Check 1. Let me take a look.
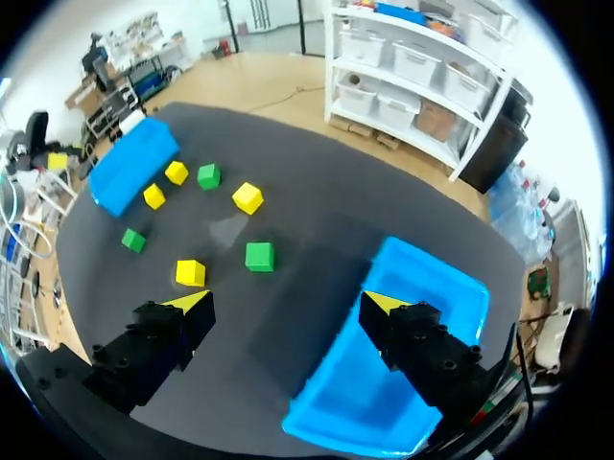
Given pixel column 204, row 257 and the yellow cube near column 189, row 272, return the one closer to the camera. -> Closer: the yellow cube near column 189, row 272
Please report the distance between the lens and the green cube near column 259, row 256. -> Maybe 235 mm.
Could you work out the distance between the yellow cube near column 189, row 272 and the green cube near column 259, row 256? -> Looks like 96 mm.
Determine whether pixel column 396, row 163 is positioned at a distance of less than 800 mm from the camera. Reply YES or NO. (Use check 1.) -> NO
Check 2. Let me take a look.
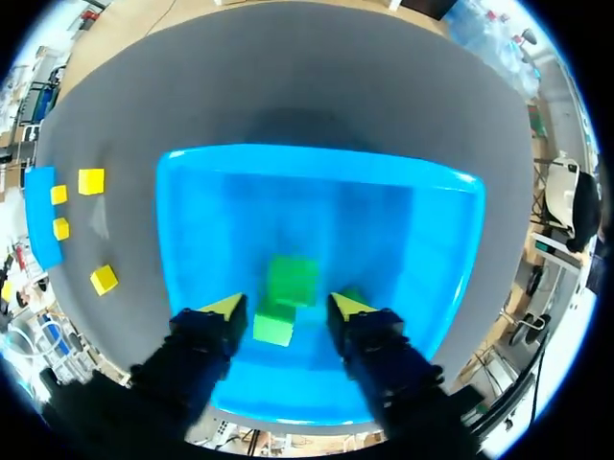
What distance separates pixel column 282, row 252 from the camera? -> Looks like 155 mm.
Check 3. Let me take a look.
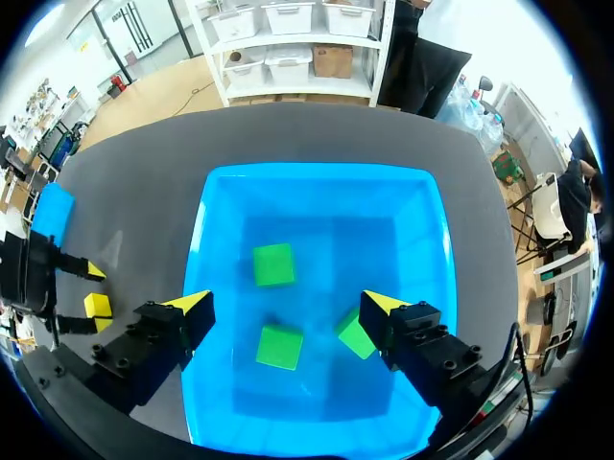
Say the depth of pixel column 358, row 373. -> Close to 137 mm.
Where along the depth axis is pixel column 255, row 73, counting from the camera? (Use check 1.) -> That's 2059 mm.
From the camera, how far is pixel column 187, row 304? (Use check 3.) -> Depth: 89 mm.
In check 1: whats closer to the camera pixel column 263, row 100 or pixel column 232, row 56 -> Pixel column 263, row 100 sits closer.
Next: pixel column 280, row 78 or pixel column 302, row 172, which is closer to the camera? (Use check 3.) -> Pixel column 302, row 172 is the nearer one.
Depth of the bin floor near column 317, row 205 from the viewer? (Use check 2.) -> About 144 mm from the camera.
